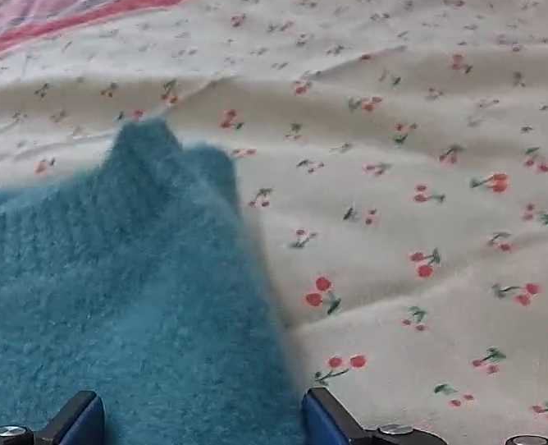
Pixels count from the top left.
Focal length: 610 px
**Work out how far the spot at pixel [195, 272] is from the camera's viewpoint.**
Roughly 19.0 centimetres.

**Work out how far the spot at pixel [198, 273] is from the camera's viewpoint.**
Roughly 18.9 centimetres.

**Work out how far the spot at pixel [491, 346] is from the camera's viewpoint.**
Roughly 21.0 centimetres.

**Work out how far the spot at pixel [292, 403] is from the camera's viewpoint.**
Roughly 13.4 centimetres.

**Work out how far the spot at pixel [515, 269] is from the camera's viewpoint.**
Roughly 23.7 centimetres.

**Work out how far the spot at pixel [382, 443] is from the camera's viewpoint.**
Roughly 9.6 centimetres.

